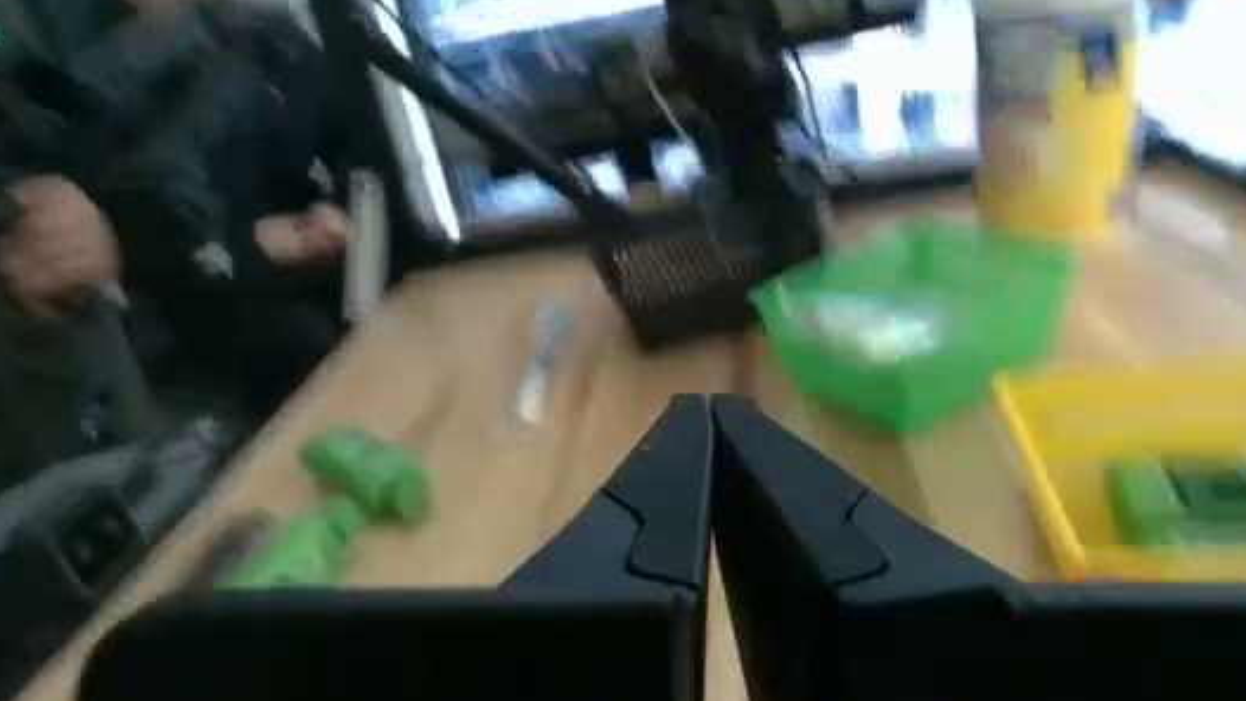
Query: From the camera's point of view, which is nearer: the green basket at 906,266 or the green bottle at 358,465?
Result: The closer one is the green bottle.
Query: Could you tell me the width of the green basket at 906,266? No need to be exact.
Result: I'd say 17 cm.
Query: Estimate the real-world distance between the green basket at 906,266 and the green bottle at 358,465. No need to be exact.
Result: Close to 35 cm.
